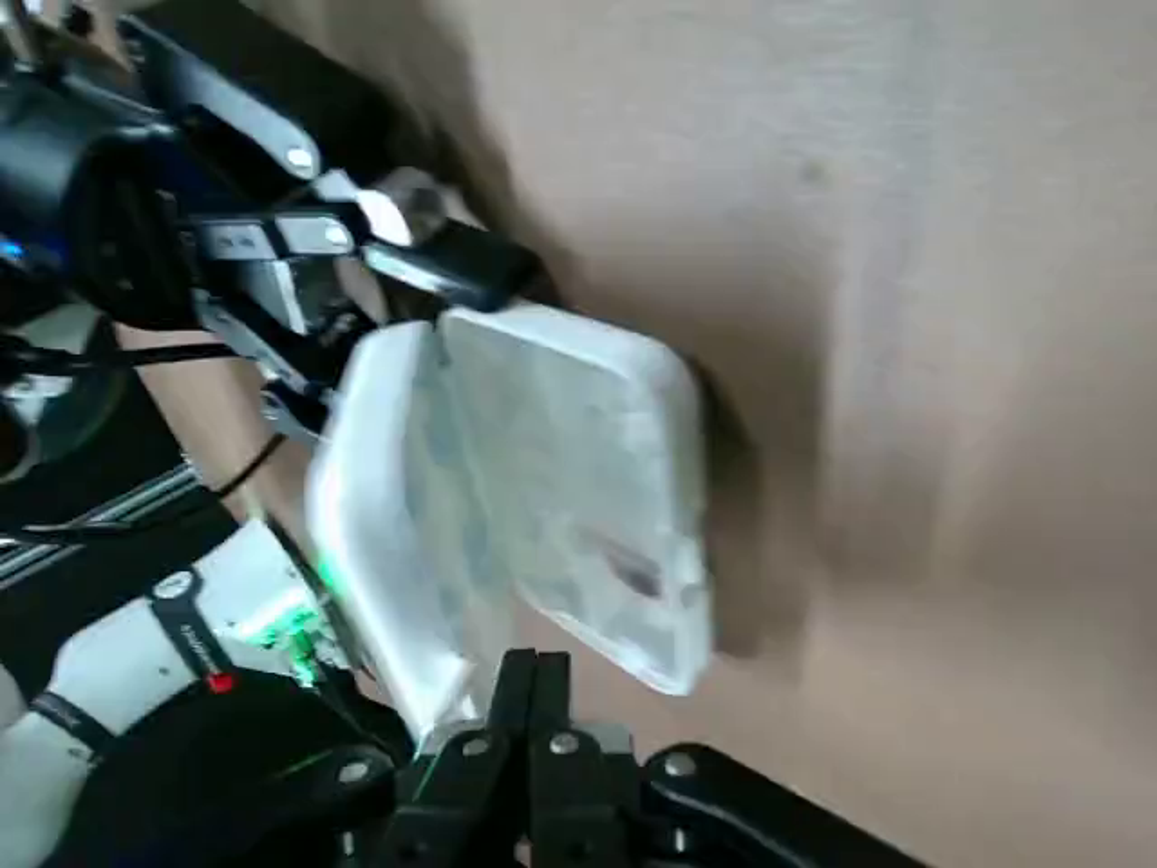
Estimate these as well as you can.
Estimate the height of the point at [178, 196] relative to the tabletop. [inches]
Its height is 2.0 inches.
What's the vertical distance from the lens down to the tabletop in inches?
It's 3.9 inches up.
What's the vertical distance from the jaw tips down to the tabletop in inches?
The tips are 2.1 inches up.
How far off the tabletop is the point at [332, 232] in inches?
It's 1.4 inches up.
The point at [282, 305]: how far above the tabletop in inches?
It's 1.6 inches up.
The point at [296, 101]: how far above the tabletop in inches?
It's 1.2 inches up.
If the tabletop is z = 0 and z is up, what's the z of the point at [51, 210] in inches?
It's 3.1 inches up.
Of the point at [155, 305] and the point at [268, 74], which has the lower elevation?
The point at [268, 74] is lower.
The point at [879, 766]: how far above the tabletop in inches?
Its height is 0.0 inches.
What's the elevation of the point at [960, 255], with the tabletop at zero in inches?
Its height is 0.0 inches.
